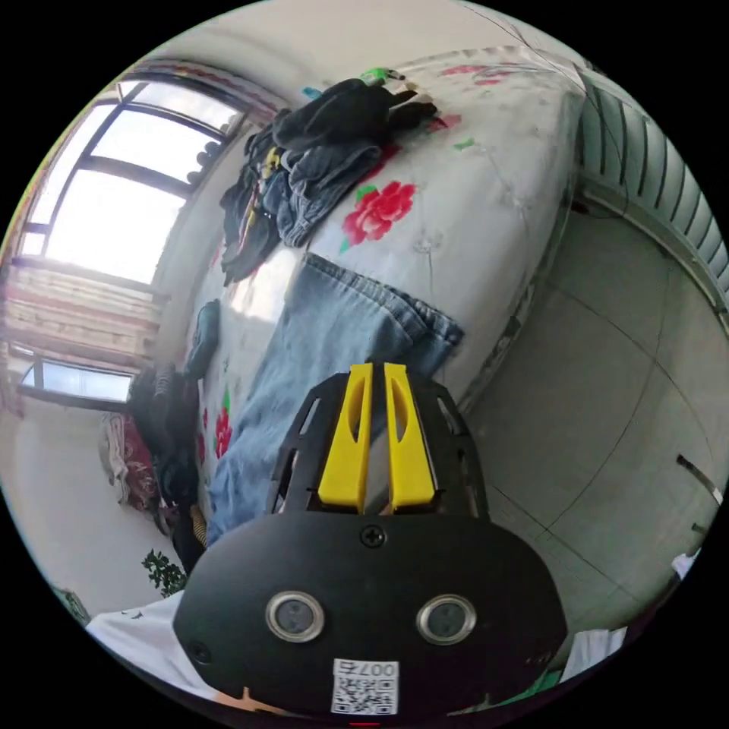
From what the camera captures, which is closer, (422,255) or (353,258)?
(422,255)

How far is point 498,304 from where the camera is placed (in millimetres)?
189

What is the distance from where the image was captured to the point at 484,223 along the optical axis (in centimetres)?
17.8

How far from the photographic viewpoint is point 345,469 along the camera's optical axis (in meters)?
0.07

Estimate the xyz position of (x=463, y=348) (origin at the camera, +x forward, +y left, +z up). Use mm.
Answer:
(198, -95, 24)

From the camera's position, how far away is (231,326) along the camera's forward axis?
602mm

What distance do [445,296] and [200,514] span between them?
138.8 centimetres

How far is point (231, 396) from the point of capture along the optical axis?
1.698 ft

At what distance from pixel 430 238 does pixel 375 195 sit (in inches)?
6.78

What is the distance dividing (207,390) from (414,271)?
86.4cm

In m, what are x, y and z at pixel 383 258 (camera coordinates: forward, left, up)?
(0.257, -0.021, 0.149)

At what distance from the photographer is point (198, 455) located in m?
0.79

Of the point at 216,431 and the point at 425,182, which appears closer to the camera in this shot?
the point at 425,182

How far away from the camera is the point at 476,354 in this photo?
0.680 ft

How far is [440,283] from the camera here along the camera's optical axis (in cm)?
20.4

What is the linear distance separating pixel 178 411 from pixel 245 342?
24.59 inches

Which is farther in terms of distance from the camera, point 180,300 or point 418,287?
point 180,300

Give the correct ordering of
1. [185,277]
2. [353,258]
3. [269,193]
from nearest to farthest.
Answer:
[353,258], [269,193], [185,277]

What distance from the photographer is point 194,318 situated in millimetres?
1204

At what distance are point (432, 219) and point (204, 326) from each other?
0.84m

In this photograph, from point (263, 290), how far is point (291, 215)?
7.90 inches

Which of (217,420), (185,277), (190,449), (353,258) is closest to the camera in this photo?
(353,258)

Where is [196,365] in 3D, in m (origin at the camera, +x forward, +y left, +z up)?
(0.702, 0.691, 0.027)
